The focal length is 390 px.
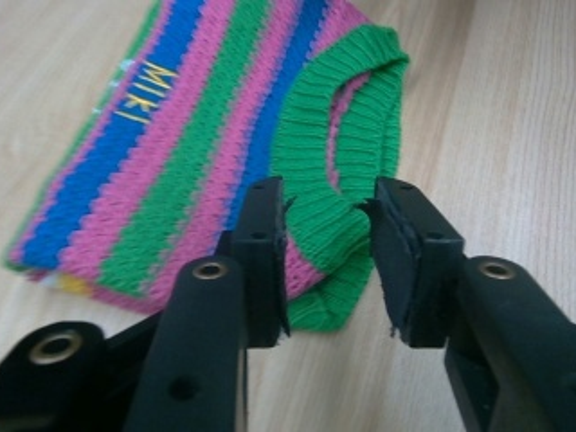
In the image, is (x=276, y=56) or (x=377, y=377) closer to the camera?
(x=377, y=377)

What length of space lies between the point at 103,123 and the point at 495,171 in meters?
0.164

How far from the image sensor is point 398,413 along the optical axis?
12.2cm

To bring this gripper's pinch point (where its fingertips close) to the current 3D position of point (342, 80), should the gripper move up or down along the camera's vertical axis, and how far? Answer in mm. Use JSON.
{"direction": "up", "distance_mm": 62}

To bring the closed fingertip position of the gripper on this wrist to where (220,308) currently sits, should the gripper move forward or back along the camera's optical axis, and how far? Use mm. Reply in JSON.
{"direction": "back", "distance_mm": 45}

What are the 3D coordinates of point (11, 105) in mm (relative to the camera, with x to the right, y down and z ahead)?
(-148, -59, 213)

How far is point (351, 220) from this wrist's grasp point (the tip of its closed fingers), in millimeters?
22

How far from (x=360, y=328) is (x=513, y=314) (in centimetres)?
7.9

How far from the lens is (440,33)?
19.9 centimetres

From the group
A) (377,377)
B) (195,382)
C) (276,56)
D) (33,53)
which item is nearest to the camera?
(195,382)

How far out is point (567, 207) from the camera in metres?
0.147

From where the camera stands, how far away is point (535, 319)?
59mm

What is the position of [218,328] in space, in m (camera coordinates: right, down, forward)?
(-0.011, 0.018, 0.062)

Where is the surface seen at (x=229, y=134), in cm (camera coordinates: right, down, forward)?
(-2.4, -3.4, 16.3)

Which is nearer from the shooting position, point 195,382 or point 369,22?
point 195,382

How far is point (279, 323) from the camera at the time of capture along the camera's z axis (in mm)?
88

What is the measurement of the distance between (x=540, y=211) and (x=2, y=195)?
233 millimetres

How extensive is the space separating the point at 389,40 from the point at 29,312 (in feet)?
0.634

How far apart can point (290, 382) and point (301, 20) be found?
6.23 inches

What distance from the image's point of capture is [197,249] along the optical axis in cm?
14.2

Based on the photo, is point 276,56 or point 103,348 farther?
point 276,56

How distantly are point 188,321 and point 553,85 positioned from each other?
19.4 centimetres

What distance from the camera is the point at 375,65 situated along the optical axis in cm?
17.6

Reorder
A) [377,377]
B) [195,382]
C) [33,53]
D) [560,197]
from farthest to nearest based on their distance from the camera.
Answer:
[33,53] > [560,197] > [377,377] > [195,382]

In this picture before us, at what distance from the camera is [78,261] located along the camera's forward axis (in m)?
0.140

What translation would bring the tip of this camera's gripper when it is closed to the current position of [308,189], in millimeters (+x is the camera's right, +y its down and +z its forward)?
(-6, -12, 35)

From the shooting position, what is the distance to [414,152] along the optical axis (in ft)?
0.547
